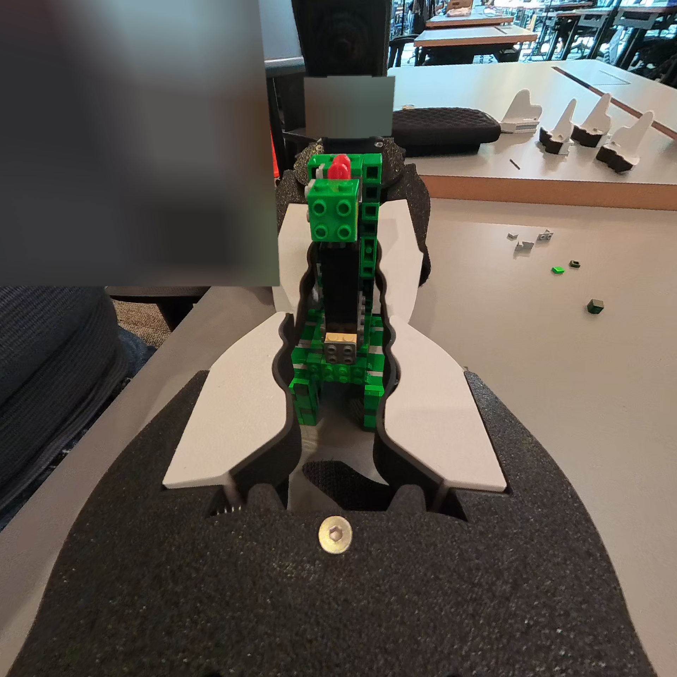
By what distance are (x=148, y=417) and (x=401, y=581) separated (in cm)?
22.2

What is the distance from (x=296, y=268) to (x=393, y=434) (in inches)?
4.53

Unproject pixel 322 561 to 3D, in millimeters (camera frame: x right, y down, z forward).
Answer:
(-3, 36, 46)

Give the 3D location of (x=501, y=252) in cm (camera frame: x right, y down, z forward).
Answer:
(18.4, -9.6, 32.0)

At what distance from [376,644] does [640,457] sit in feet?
0.740

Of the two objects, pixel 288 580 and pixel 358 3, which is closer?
pixel 288 580

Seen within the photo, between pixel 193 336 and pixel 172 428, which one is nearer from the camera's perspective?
pixel 172 428

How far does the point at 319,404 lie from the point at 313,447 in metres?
0.032

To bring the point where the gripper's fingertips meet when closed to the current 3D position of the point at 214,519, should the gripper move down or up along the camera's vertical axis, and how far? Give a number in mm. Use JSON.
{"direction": "down", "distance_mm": 42}

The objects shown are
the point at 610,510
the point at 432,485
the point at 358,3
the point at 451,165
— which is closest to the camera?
the point at 432,485

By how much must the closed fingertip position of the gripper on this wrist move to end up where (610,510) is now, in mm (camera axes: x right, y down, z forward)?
(149, 104, 12)

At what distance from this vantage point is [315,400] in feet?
0.616

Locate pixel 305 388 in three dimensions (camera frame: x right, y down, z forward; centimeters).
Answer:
(-1.9, 2.8, 16.2)

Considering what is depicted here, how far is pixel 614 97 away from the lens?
0.653 m

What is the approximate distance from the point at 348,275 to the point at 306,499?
133 mm

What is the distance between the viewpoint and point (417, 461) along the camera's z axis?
6.5cm

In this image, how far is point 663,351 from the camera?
222 mm

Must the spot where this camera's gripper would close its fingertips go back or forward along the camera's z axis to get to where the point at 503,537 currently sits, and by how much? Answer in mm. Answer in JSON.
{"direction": "back", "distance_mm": 91}

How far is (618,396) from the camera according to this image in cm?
20.0

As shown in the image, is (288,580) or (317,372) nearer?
(288,580)

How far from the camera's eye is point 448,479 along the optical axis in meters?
0.062

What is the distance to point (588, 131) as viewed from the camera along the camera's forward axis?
1.471ft

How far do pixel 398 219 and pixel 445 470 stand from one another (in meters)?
0.145

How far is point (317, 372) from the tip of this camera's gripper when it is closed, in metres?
0.033

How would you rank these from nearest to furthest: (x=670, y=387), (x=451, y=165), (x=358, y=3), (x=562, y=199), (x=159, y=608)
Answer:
(x=159, y=608)
(x=358, y=3)
(x=670, y=387)
(x=562, y=199)
(x=451, y=165)

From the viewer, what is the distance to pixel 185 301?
392 millimetres

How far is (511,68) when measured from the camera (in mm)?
991
